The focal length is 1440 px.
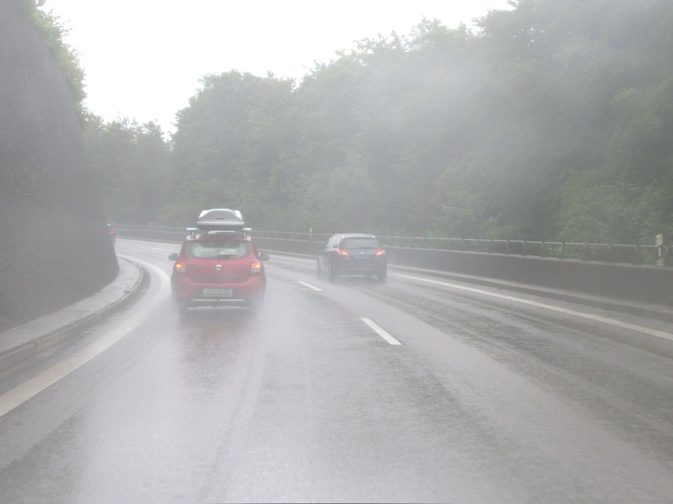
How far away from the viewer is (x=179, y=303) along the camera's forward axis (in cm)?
2471

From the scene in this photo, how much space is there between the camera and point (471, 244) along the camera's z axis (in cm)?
6553

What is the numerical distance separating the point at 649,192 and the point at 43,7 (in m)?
22.4

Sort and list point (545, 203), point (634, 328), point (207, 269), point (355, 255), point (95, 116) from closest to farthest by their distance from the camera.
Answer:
point (634, 328) → point (207, 269) → point (355, 255) → point (95, 116) → point (545, 203)

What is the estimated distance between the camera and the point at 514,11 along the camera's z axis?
7636 cm

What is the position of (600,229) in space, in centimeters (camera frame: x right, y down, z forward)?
(843, -71, 4604)

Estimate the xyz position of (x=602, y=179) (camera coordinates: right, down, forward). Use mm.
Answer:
(9936, -2687, 53856)

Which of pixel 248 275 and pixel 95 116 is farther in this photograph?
pixel 95 116

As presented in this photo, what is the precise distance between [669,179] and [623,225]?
1028 centimetres

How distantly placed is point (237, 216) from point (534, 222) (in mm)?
46049

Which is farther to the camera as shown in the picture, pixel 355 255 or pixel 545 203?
pixel 545 203

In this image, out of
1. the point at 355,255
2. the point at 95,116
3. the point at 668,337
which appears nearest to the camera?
the point at 668,337

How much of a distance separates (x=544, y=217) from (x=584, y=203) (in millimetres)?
16481

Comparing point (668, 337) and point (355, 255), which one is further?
point (355, 255)

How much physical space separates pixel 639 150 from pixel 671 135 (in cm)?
166

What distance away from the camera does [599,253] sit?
45435mm

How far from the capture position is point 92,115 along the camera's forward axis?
5967 centimetres

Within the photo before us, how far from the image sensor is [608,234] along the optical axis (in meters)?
46.0

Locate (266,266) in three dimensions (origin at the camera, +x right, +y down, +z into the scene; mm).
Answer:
(-1218, 241, 24949)

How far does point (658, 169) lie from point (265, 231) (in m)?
29.2

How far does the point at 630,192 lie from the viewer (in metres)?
46.6

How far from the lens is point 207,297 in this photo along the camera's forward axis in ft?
81.6

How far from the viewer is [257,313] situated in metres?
24.8
